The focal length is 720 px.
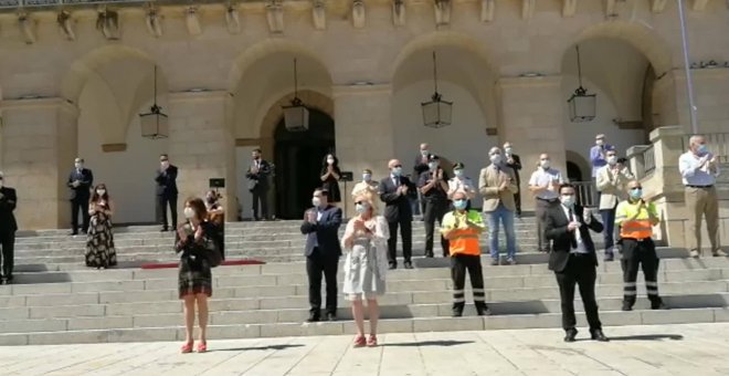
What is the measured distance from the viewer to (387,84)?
18656 mm

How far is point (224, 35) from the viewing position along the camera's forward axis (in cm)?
1895

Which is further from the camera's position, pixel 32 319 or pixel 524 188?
pixel 524 188

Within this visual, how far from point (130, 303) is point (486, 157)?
46.4ft

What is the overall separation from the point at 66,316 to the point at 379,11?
1137cm

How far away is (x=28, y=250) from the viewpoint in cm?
1565

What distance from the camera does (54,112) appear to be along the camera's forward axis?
1877cm

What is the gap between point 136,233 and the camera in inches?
627

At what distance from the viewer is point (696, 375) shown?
228 inches

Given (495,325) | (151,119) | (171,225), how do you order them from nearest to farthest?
(495,325) → (171,225) → (151,119)

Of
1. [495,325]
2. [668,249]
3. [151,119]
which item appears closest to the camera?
[495,325]

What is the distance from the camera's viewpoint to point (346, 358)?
731 centimetres

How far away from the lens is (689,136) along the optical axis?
45.9 ft

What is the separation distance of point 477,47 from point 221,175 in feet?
24.6

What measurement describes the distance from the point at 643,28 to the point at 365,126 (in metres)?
7.69

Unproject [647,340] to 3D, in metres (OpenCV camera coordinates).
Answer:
(3.20, 1.71, 8.17)

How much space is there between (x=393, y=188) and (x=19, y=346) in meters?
6.13

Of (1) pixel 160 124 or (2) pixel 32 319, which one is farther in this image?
(1) pixel 160 124

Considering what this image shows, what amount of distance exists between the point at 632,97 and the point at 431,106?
6.83 meters

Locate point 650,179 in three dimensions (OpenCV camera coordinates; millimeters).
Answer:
(5780, -168, 14656)

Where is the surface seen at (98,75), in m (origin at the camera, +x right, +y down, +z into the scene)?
(-8.16, -3.45, 22.25)

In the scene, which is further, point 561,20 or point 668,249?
point 561,20

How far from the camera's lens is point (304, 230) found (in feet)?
31.6
